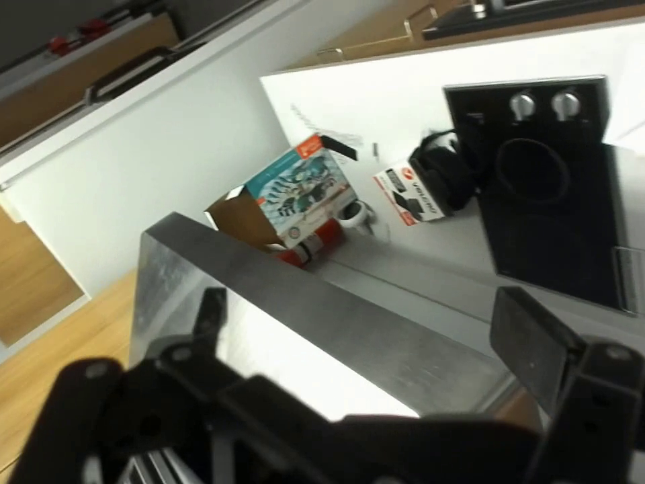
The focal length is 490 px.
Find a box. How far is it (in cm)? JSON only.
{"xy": [271, 212], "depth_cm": 160.8}
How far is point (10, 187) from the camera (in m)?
1.395
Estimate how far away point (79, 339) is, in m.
1.336
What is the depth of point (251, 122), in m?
1.677
